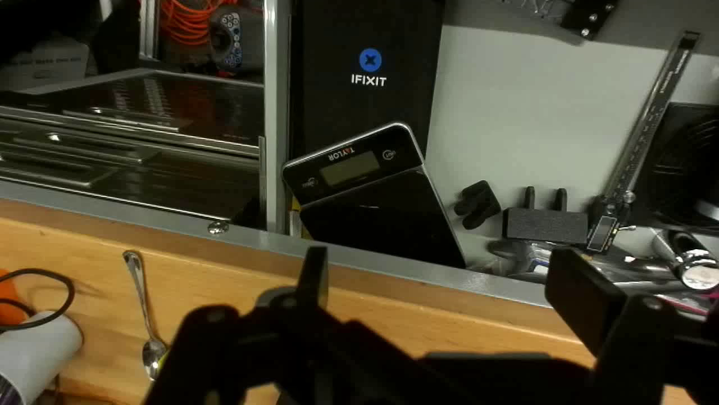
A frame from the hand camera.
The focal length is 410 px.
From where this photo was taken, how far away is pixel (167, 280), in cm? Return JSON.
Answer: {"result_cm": 39.8}
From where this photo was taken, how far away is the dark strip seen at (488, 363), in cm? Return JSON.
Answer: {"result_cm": 9.4}
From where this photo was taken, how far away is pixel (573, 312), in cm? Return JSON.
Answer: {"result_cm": 14.2}
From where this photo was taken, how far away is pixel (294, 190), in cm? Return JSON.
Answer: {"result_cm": 45.3}
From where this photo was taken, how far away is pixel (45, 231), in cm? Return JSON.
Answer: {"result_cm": 40.3}
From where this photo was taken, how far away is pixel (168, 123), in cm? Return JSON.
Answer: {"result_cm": 65.8}
